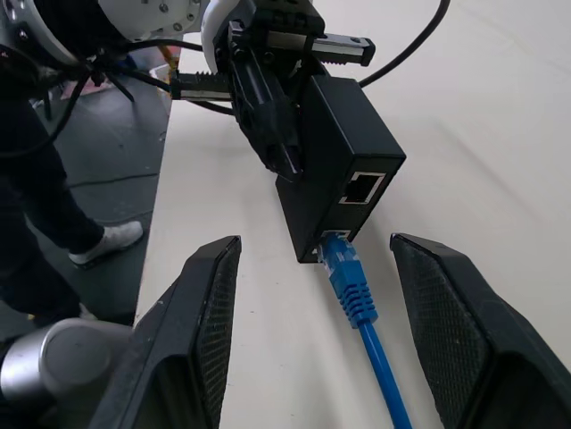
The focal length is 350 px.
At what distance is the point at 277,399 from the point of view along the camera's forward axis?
0.163 meters

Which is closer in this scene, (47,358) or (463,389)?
(463,389)

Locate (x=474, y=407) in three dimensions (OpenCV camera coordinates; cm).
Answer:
(3.5, 3.5, 6.3)

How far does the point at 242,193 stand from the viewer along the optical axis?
25.7 centimetres

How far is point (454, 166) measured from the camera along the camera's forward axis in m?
0.256

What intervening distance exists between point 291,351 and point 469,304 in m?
0.126

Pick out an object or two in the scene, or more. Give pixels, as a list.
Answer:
- blue Ethernet cable [356,296]

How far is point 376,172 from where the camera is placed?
0.404 ft

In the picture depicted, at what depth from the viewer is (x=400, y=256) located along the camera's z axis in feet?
0.321

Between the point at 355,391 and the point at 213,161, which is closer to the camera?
the point at 355,391

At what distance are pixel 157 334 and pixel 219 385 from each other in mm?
20

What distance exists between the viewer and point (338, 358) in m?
0.171

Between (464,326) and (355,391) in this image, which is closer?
(464,326)

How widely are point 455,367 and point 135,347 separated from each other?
60mm

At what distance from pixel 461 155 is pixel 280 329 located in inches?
7.48

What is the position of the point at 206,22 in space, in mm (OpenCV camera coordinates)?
(-39, -100, 182)

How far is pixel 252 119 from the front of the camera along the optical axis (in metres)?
0.149

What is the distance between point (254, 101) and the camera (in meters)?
0.148
